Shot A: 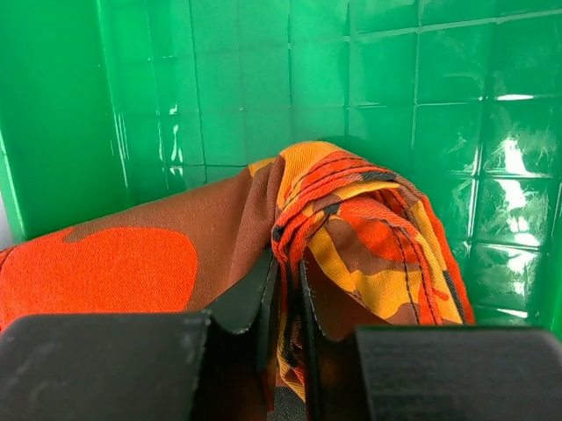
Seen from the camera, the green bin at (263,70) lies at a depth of 0.152 metres.
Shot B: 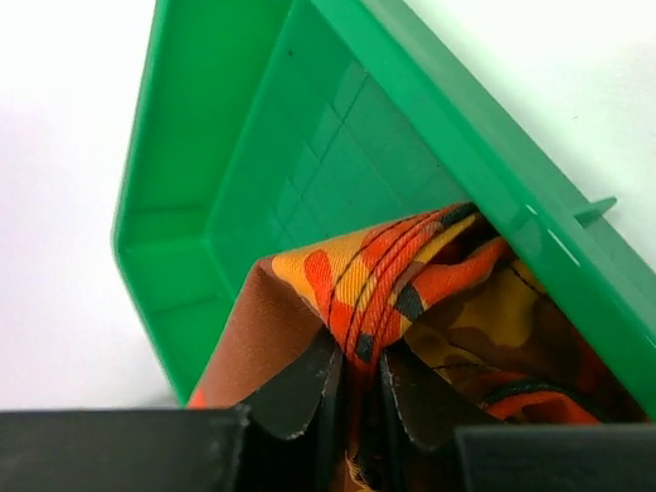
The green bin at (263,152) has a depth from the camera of 0.288 metres.
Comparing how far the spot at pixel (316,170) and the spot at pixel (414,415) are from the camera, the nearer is the spot at pixel (414,415).
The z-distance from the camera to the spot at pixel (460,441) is 0.036 metres.
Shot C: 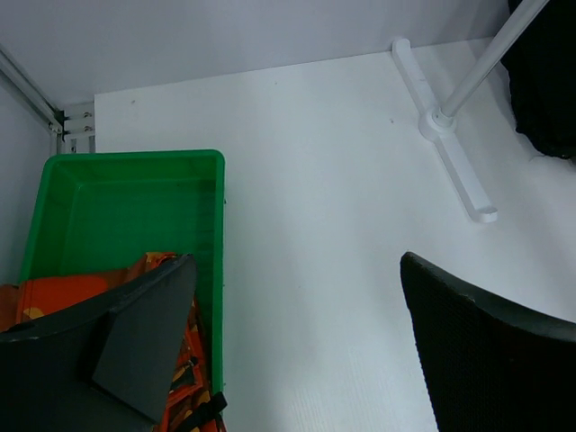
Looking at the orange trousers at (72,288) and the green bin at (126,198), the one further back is the green bin.
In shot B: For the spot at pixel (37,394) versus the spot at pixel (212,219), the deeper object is the spot at pixel (37,394).
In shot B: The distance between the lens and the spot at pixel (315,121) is 0.246 metres.
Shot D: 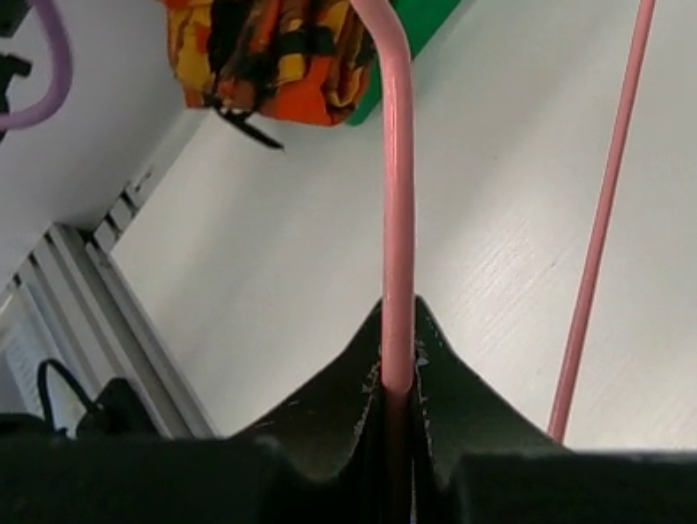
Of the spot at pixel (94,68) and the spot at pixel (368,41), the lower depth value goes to the spot at pixel (368,41).
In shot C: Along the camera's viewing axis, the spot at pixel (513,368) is 0.070 metres out.
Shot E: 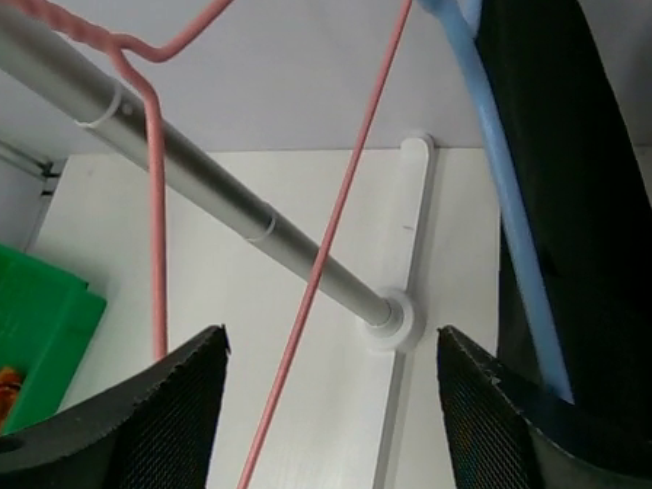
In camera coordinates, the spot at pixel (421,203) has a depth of 0.538 metres.
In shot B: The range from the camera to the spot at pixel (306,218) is 0.266 metres.
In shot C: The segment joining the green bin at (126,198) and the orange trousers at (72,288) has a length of 0.162 metres.
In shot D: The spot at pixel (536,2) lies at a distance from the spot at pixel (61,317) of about 0.531 metres.
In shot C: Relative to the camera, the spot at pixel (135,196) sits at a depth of 0.530 metres.
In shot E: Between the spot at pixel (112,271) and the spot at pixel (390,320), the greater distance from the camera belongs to the spot at pixel (112,271).
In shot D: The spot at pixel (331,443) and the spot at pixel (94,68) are 0.667 metres apart.
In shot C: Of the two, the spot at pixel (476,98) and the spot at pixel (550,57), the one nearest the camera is the spot at pixel (550,57).
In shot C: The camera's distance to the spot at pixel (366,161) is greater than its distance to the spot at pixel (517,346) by 0.502 metres.
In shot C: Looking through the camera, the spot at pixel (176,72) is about 0.595 metres away.
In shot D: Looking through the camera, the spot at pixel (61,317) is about 0.707 metres away.
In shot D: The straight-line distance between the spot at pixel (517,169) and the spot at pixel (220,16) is 0.235 metres.
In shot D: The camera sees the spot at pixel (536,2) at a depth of 0.465 metres.
